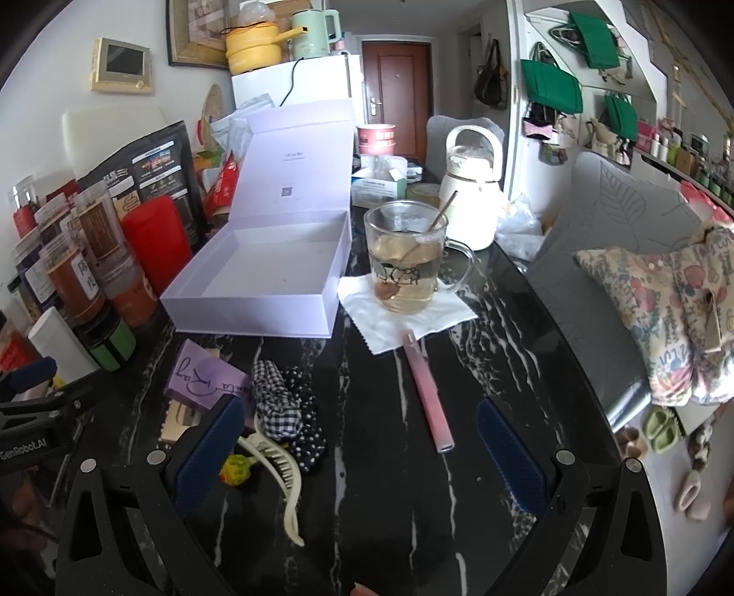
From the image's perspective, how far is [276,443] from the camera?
194 millimetres

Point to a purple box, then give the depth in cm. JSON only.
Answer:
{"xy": [201, 378], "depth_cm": 19.1}

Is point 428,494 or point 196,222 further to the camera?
point 196,222

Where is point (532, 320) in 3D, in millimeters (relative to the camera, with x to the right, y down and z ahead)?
(214, 10, 306)

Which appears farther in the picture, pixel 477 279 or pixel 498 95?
pixel 498 95

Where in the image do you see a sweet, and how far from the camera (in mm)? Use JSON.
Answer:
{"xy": [236, 470], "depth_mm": 178}

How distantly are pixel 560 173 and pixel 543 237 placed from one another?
61.7 centimetres

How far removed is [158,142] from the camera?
348 mm

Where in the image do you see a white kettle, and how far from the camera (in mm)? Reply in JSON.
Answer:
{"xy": [472, 188], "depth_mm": 355}

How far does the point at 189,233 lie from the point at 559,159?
2.260m

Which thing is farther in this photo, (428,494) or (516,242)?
(516,242)

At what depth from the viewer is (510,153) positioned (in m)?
1.555

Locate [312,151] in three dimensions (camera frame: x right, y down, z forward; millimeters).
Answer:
(-90, -301, 462)

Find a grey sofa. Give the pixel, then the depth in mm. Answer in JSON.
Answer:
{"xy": [569, 294], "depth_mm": 422}

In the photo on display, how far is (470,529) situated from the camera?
152 millimetres

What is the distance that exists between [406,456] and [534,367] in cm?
16.6

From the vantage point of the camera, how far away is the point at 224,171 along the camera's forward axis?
49.5 cm

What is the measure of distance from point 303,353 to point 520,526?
26.7cm

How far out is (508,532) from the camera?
5.60 inches

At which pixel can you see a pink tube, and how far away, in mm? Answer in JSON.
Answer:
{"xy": [426, 394], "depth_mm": 235}

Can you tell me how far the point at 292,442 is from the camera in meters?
0.195

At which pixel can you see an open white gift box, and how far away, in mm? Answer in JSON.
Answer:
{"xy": [261, 271], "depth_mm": 418}

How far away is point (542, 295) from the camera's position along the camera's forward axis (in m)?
0.493
